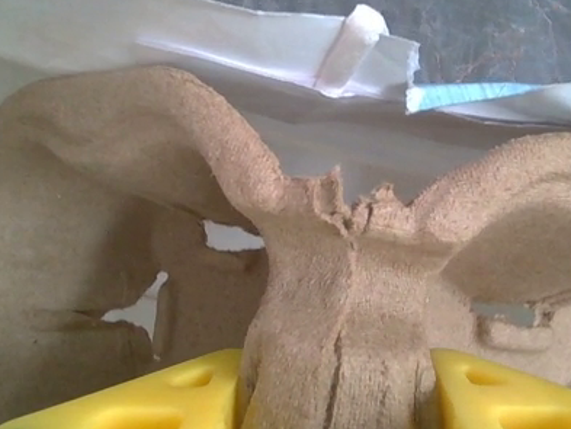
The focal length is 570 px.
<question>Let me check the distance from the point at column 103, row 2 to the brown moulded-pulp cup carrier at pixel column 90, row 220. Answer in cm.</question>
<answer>Roughly 5 cm.</answer>
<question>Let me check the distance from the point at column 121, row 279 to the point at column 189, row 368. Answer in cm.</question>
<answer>Roughly 6 cm.</answer>
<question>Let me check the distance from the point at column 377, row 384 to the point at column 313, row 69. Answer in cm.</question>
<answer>Roughly 5 cm.</answer>
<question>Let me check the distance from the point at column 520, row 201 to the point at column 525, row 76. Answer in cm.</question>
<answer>Roughly 42 cm.</answer>
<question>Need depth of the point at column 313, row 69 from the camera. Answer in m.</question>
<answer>Roughly 0.09 m.</answer>
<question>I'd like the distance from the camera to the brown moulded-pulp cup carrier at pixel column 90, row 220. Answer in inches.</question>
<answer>Roughly 5 in.</answer>
